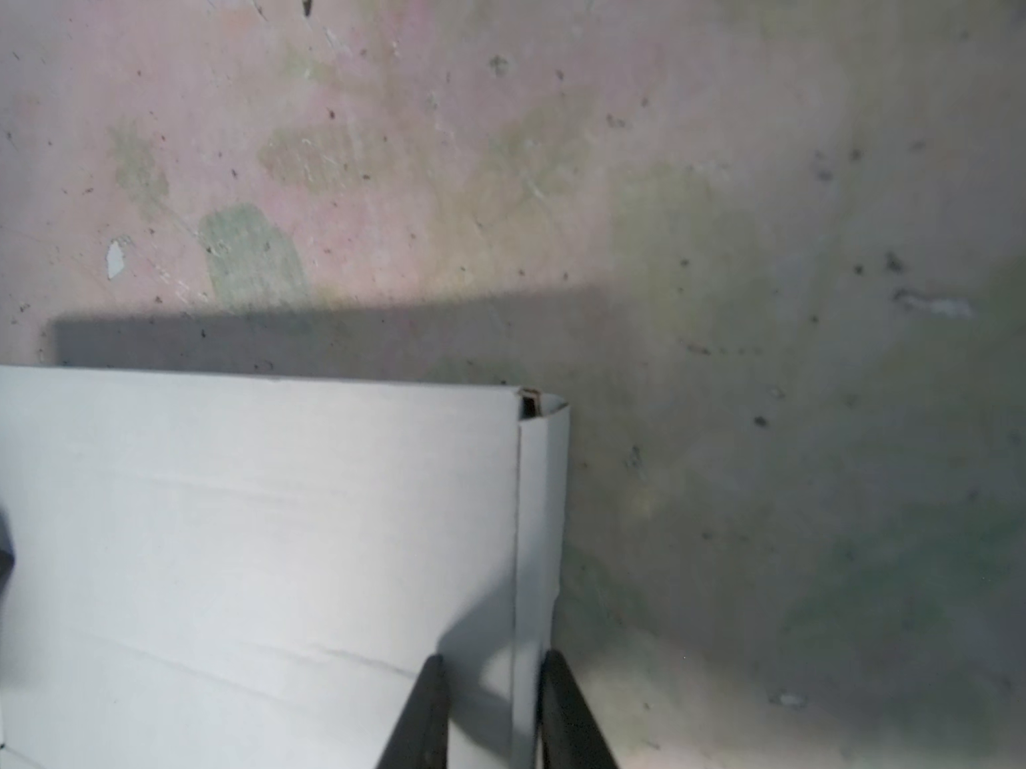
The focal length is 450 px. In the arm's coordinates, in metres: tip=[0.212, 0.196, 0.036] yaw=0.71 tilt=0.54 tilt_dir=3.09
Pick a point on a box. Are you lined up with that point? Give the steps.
Box: pixel (253, 553)
Going straight down, the gripper lands at: (484, 676)
Offset right in the image ≈ -0.060 m
Offset up in the image ≈ 0.018 m
Image right, in the arm's axes = (cos(yaw), sin(yaw)) = (cos(0.71), sin(0.71)) = (0.758, 0.652)
Image up, in the arm's axes = (-sin(yaw), cos(yaw)) = (-0.652, 0.758)
Move = offset right × image right + offset up × image up = -0.060 × (0.758, 0.652) + 0.018 × (-0.652, 0.758) = (-0.057, -0.025) m
Goal = tip + move = (0.212, 0.196) + (-0.057, -0.025) = (0.155, 0.171) m
Length of the move = √((-0.057)² + (-0.025)²) = 0.062 m
Lined up (within 0.02 m)? 0.062 ≥ 0.02, so no
